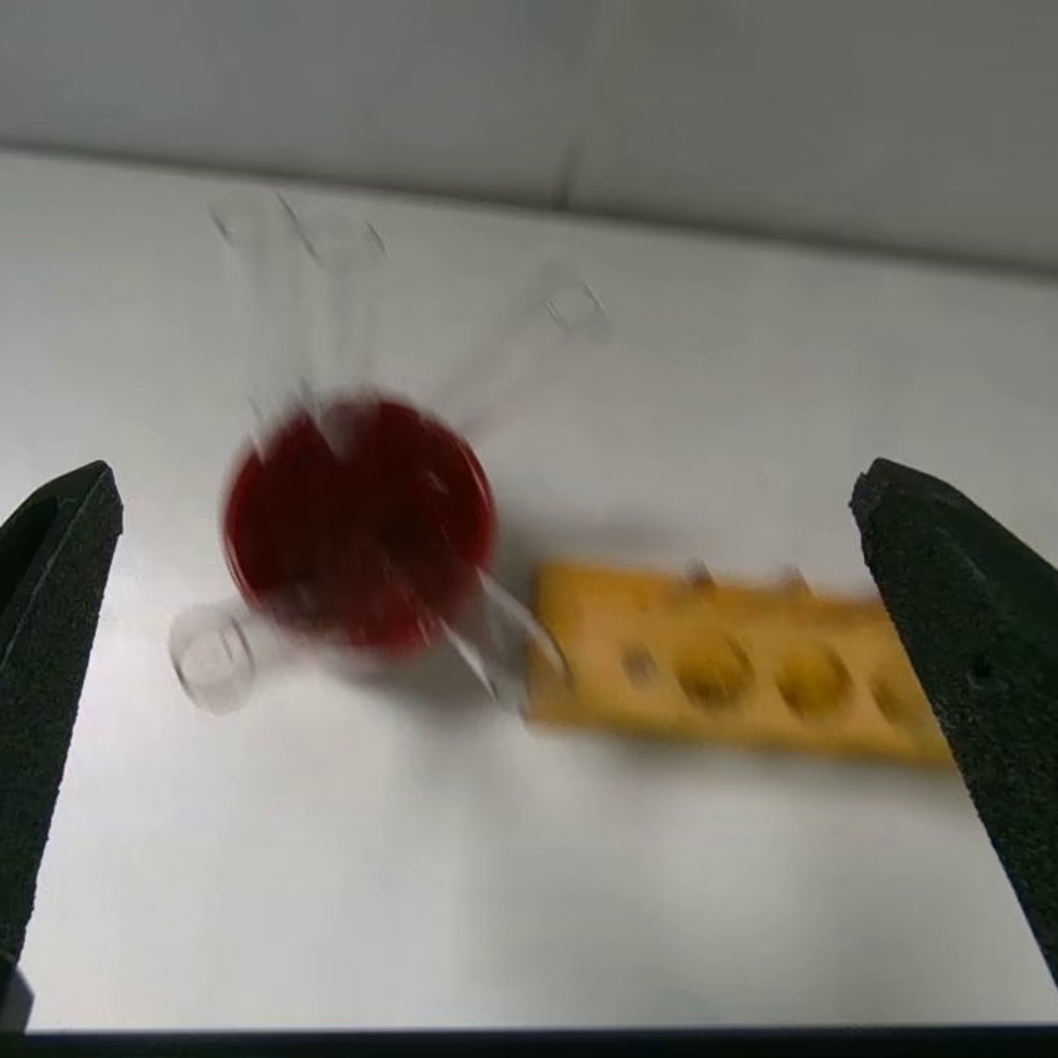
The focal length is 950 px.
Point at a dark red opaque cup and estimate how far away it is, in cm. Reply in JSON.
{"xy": [359, 523], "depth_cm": 32.7}
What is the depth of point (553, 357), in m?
0.400
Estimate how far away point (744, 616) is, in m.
0.285
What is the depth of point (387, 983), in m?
0.336
